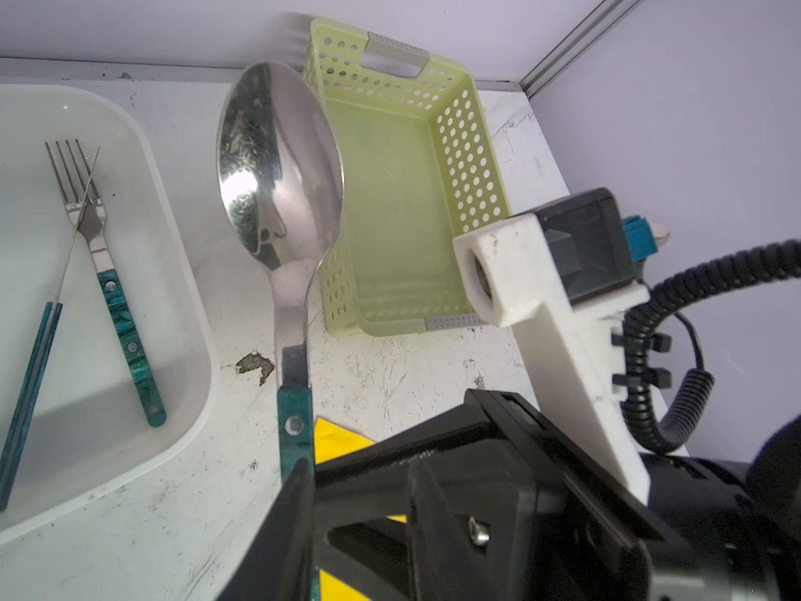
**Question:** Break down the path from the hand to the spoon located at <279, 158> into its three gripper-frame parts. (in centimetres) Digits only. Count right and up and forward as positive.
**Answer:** [-2.7, 6.6, 6.4]

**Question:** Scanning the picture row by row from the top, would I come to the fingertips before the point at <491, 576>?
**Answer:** yes

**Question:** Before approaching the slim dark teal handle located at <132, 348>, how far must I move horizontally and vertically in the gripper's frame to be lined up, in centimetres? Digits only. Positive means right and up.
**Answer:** [-16.7, -7.6]

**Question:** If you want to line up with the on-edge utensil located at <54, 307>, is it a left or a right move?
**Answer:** left

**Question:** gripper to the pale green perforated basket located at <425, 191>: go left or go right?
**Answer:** right

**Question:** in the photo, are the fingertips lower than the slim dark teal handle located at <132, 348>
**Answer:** yes

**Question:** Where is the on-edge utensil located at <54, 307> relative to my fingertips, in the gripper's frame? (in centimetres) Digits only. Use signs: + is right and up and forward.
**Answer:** [-21.5, -4.5, 15.8]

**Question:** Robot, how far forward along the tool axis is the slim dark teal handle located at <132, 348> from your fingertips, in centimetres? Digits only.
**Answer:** 15.6

